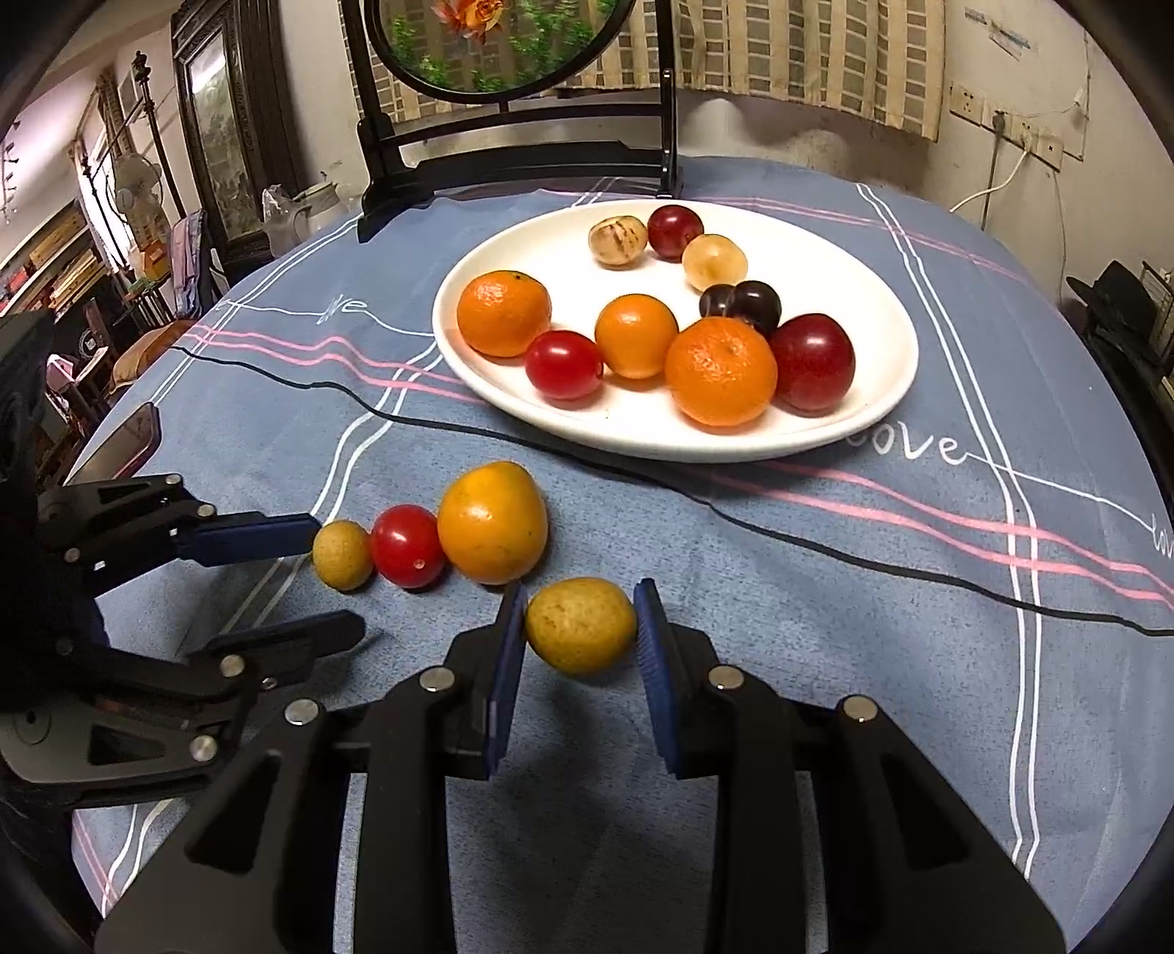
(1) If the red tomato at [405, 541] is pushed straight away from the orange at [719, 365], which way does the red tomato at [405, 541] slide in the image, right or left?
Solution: Left.
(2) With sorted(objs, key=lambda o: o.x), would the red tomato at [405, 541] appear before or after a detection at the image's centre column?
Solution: Before.
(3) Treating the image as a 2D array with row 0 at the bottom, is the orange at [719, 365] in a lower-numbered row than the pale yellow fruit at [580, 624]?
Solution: No.
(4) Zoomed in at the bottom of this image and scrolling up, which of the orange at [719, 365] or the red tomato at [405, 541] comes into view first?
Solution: The red tomato.
